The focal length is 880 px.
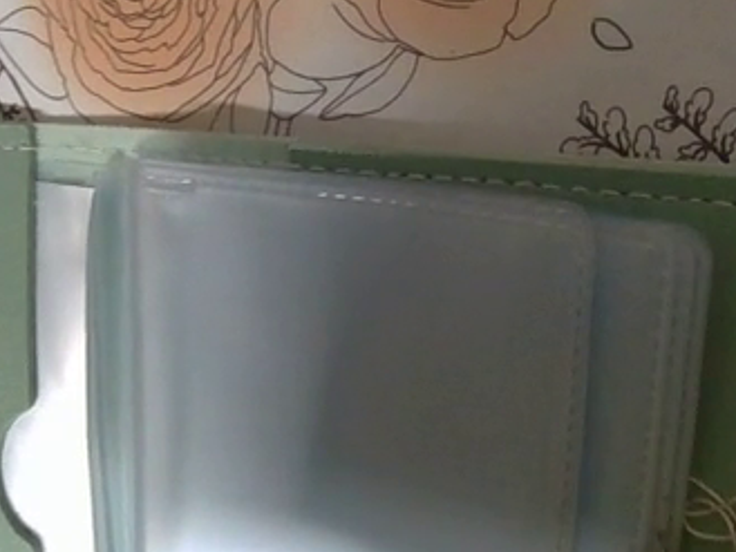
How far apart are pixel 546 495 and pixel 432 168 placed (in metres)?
0.039

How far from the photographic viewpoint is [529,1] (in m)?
0.094

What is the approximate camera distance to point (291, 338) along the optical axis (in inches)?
4.07

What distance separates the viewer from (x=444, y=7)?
0.098 m

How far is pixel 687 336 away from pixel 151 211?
0.064m

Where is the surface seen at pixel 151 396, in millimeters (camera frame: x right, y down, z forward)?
(-28, 16, 114)

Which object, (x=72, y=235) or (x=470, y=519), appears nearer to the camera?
(x=470, y=519)

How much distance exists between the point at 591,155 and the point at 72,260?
0.071m

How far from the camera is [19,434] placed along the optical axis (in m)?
0.130

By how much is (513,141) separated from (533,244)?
0.043 ft

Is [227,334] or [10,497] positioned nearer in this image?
[227,334]

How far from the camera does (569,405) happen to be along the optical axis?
3.62 inches

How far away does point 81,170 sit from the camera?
0.120 metres

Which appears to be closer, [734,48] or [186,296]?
[734,48]

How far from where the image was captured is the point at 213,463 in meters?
0.111

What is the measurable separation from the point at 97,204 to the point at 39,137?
0.014 meters

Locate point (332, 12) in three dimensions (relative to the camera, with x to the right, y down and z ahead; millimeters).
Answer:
(-4, -31, 103)

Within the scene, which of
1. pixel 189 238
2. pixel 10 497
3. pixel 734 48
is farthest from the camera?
pixel 10 497

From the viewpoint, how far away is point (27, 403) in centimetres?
12.9

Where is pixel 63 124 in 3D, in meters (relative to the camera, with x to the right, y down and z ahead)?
(-0.042, -0.021, 0.120)

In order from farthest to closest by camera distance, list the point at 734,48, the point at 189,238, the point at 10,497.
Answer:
the point at 10,497, the point at 189,238, the point at 734,48

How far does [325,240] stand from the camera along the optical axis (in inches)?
3.94
